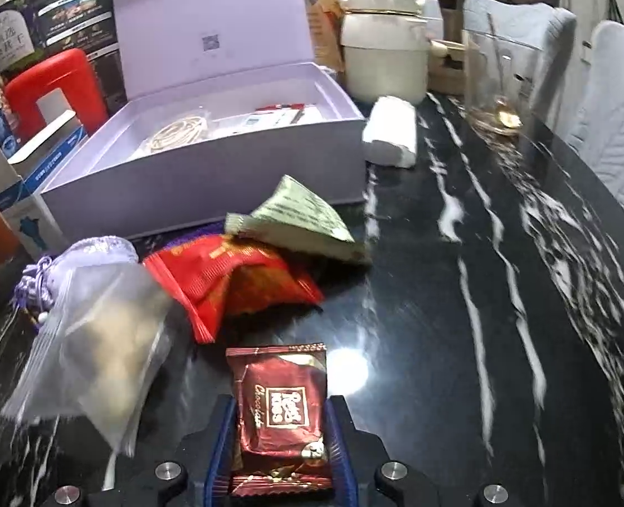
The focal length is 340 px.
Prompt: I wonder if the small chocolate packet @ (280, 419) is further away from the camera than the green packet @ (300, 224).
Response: no

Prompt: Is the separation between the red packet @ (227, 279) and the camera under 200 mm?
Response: yes

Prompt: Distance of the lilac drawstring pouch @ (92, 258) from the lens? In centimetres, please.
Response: Looks like 16.3 cm.

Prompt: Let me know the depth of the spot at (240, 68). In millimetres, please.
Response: Its depth is about 349 mm.

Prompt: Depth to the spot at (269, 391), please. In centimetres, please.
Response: About 11.4 cm from the camera.

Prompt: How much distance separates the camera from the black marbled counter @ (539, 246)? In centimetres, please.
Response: Maybe 18.8 cm.

